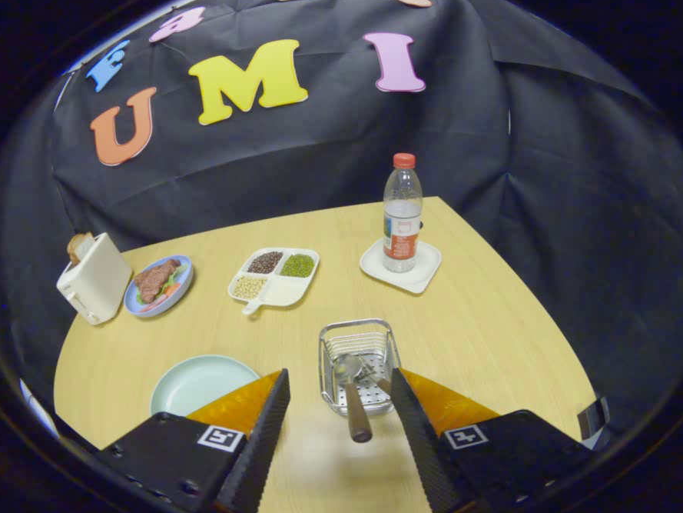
Now determine: the spot at (231, 247) or the pale green plate at (193, 380), which is farther from the camera?
spot at (231, 247)

how far away is the small white square tray at (421, 275) from the camera in this shot
(Unit: centimeters) Roughly is fine. Number only.
40

Along the viewing direction, how far away is the wooden table at (500, 347)? (Unit: centimeters) Roughly is fine. Number only.
26

